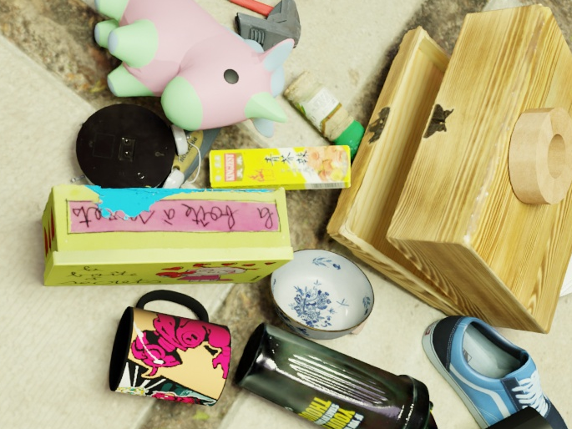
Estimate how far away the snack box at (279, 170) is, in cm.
81.3
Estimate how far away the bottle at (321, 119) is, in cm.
87.3
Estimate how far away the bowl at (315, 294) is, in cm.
81.2
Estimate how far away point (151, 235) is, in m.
0.698
